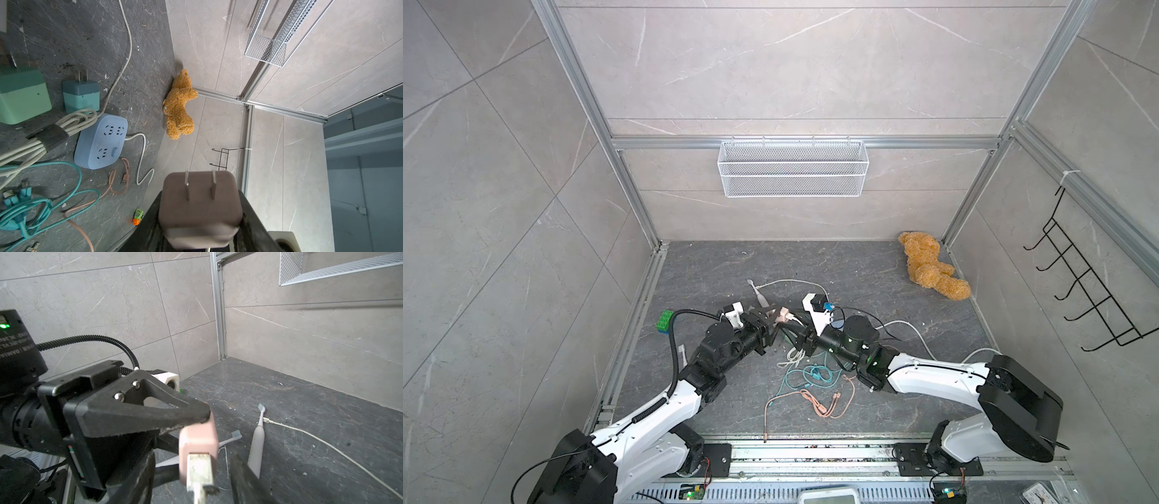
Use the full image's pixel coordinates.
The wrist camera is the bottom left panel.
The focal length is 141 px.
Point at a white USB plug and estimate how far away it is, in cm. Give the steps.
Position in the image: (199, 468)
Edges: (187, 478), (213, 479)
Size in the image = √((213 − 187)² + (479 − 478)²) = 26 px
Actual size ≈ 1.5 cm
Depth = focal length × actual size ÷ size in the image = 141 × 1.5 ÷ 26 = 8.1 cm
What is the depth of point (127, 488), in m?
0.062
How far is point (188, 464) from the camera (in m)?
0.086
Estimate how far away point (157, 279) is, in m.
0.533
